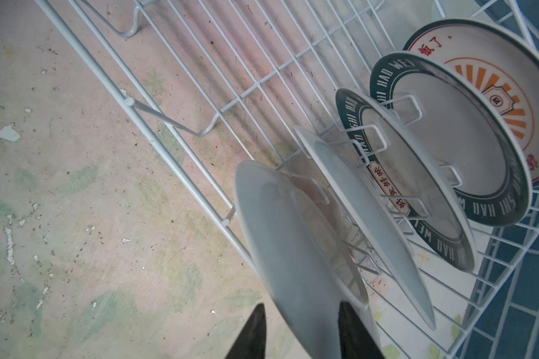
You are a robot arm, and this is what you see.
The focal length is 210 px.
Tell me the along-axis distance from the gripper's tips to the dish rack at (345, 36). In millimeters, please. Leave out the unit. 272
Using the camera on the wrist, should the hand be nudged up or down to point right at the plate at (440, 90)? up
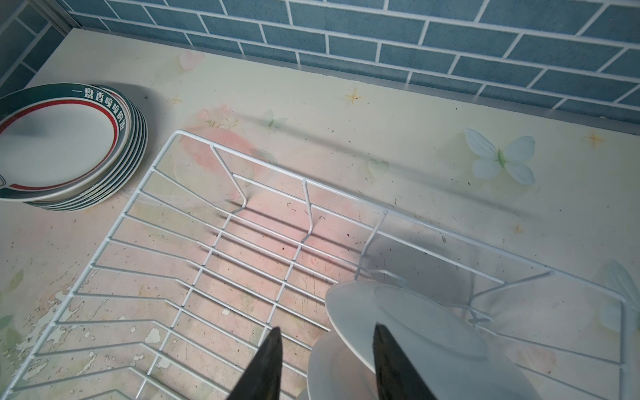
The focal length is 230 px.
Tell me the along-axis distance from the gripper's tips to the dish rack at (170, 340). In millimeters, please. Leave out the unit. 134
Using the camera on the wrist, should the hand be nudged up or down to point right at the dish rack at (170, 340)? down
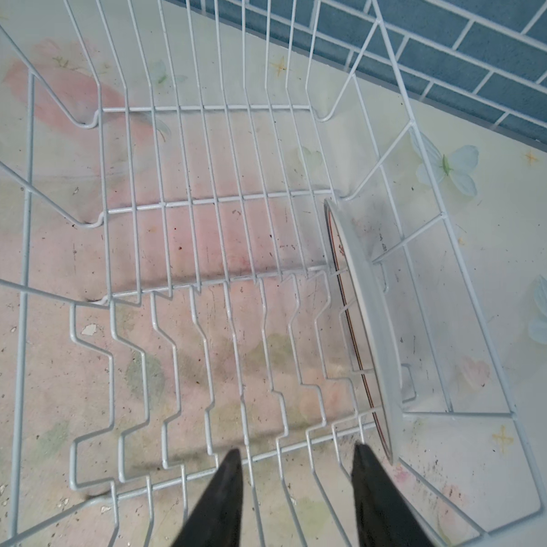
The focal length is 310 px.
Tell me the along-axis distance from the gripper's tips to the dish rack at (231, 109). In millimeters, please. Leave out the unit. 367
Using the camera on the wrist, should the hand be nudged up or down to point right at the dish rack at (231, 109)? up
